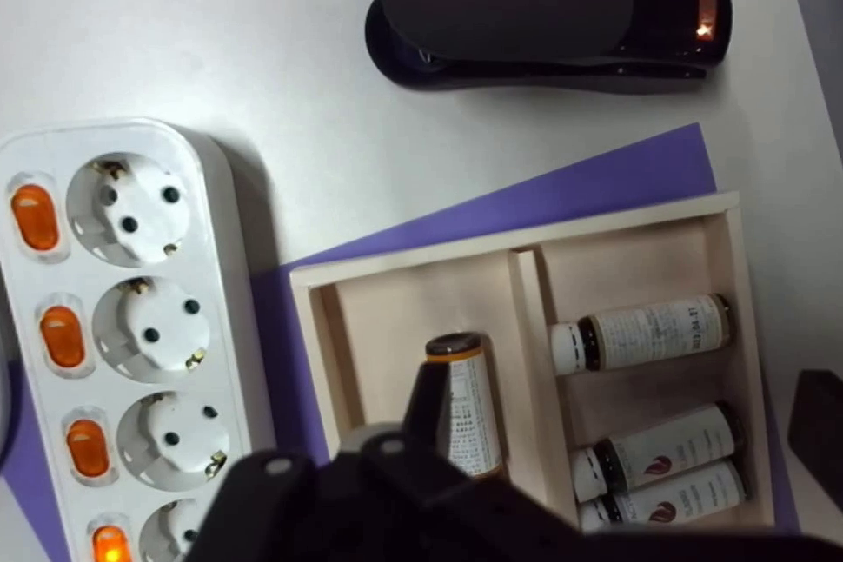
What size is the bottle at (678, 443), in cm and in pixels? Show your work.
Real span ≈ 7.7 cm
Endpoints: (573, 479), (739, 424)
Span in the image = √((739 − 573)² + (479 − 424)²) = 175 px
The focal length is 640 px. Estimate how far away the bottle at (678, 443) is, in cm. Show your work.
Distance from the camera = focal length × real span ÷ span in the image = 640 × 7.7 ÷ 175 = 28.2 cm
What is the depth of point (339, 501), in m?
0.11
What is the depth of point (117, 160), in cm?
22.3
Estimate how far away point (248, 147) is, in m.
0.26
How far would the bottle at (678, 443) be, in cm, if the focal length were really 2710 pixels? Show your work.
Distance from the camera = focal length × real span ÷ span in the image = 2710 × 7.7 ÷ 175 = 119.2 cm
